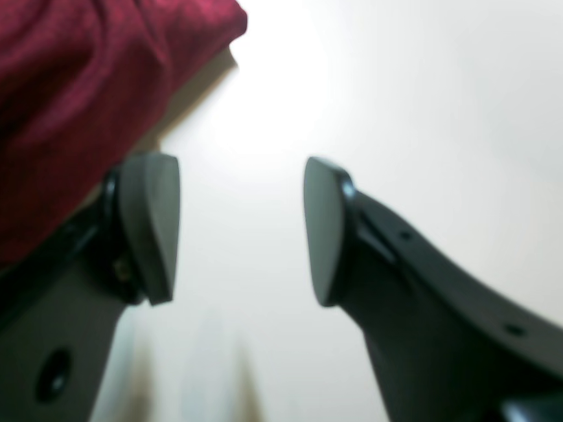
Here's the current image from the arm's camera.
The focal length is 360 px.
From where the camera is, is the spot at (243, 80) the more distant one compared to the spot at (483, 79)? Nope.
does the spot at (78, 355) sit further than 160 millimeters away from the lens Nope.
Find the real distance, not the image one, between the spot at (317, 421) and the spot at (342, 133). Answer in mm. Number only. 145
Which is farther from the spot the photo was taken from, the spot at (317, 421) or the spot at (35, 288)? spot at (317, 421)
Camera-to-spot at (130, 11) range? Answer in mm. Number only. 148
